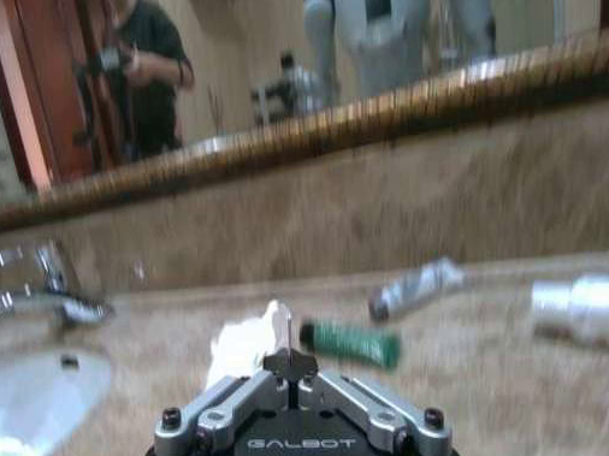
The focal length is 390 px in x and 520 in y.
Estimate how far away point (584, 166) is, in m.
0.413
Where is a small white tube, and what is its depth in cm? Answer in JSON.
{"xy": [414, 288], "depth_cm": 44.3}
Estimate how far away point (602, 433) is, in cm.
25.6
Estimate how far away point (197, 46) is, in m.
2.279
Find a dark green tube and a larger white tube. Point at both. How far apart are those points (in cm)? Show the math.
Dark green tube: pixel (352, 342), depth ≈ 38.9 cm
Larger white tube: pixel (591, 308), depth ≈ 31.6 cm
Difference across the image ≈ 18.2 cm
Depth difference = 38.9 - 31.6 = 7.3 cm
Distance = √(difference across the image² + depth difference²) = √(18.2² + 7.3²) = 19.6 cm
